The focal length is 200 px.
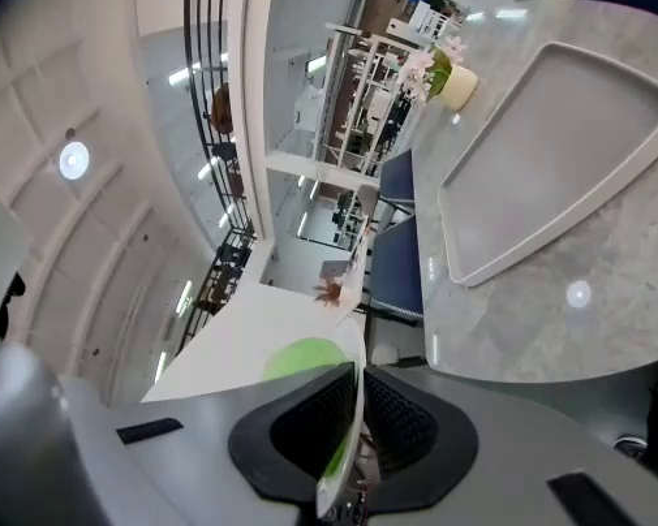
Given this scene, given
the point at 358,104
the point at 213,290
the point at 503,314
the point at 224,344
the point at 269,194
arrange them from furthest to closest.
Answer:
1. the point at 213,290
2. the point at 269,194
3. the point at 224,344
4. the point at 358,104
5. the point at 503,314

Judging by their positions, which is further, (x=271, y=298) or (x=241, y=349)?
(x=271, y=298)

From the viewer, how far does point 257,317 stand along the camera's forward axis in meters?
2.778

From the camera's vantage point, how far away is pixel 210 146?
332.9 cm

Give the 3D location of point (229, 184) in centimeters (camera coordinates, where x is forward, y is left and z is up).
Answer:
(402.6, 219.6, 171.9)

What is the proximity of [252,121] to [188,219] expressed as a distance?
391.8 centimetres

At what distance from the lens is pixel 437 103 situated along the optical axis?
1.882 feet

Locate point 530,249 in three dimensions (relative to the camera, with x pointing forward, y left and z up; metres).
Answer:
(0.169, -0.250, 0.020)

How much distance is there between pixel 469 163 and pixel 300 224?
237.49 inches

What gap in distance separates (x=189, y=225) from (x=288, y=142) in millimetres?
3777

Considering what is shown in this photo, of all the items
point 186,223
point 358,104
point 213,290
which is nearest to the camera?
point 358,104

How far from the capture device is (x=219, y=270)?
4840 millimetres

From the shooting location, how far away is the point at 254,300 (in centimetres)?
292.2

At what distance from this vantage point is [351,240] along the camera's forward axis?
7013 millimetres

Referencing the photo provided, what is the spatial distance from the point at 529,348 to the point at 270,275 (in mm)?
5609

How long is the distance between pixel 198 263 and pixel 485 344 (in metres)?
8.681

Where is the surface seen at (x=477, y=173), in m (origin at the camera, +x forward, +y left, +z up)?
(0.294, -0.278, 0.177)

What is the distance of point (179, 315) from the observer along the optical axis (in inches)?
230.19

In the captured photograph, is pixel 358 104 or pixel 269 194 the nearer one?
pixel 358 104

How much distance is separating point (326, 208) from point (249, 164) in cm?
357.4

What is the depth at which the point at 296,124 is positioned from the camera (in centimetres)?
237.5

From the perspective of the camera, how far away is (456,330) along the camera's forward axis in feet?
0.982

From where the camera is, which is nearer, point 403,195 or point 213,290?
point 403,195
